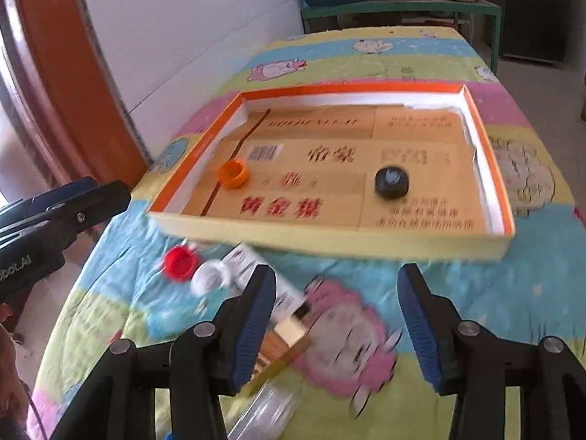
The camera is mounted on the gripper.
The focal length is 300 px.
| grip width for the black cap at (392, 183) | 29 millimetres |
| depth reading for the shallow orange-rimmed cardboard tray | 202 millimetres |
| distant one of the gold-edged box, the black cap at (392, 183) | the black cap |
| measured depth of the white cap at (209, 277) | 205 millimetres |
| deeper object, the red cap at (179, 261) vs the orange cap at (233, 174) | the orange cap |
